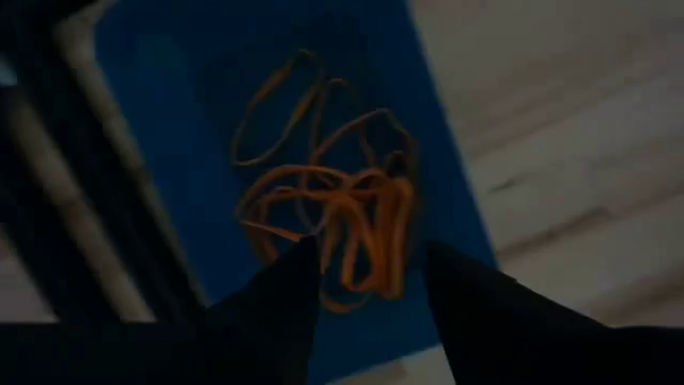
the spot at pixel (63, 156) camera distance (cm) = 19
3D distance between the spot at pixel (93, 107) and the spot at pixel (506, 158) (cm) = 25
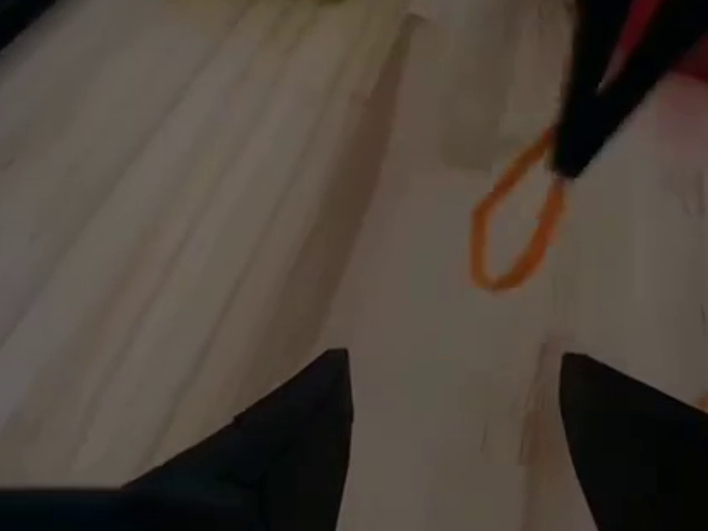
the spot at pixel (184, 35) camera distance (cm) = 42
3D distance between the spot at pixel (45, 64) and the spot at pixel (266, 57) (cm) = 14
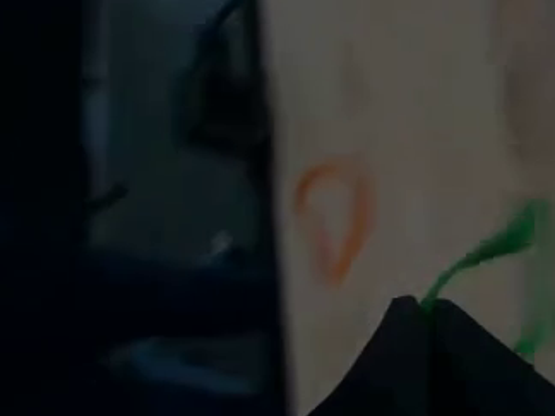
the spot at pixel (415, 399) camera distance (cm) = 6
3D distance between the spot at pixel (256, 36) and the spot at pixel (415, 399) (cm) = 35
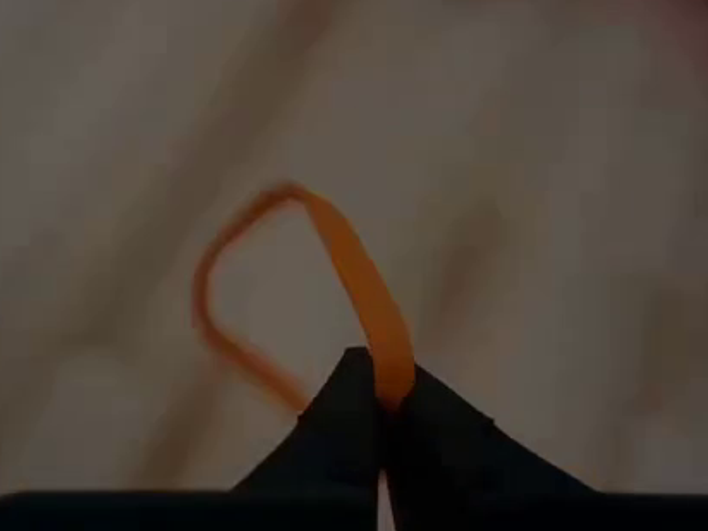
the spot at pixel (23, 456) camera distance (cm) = 20
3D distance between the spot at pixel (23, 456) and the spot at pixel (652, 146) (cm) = 38
